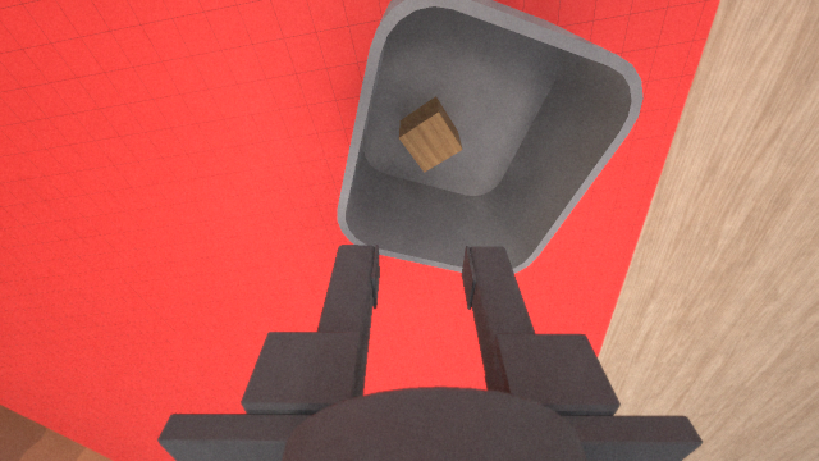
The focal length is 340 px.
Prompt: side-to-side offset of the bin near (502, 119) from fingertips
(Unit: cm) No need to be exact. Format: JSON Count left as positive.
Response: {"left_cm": -6}

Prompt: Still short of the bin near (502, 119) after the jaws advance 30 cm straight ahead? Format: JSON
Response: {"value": false}

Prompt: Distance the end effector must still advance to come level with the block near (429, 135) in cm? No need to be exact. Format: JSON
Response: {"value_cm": 11}

